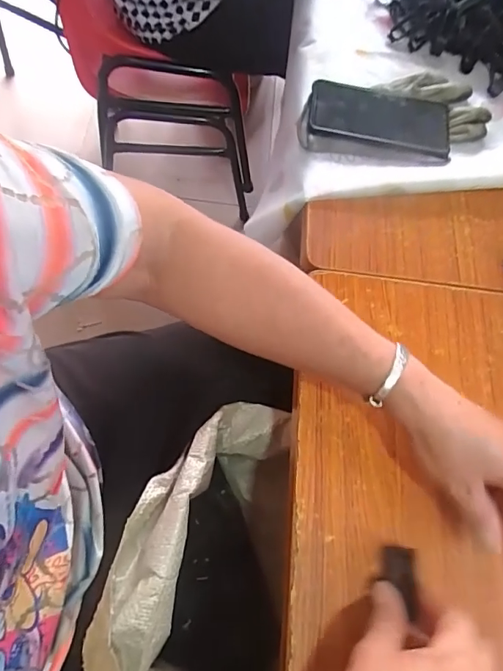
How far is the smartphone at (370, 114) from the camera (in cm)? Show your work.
Edges: (309, 105), (449, 132)
Real size across the view ~ 16.0 cm
Size in pixels = sqrt((449 - 309)**2 + (132 - 105)**2) = 143 px
Focal length ~ 460 px
Distance = focal length * real size / size in pixels = 460 * 16.0 / 143 = 51.5 cm
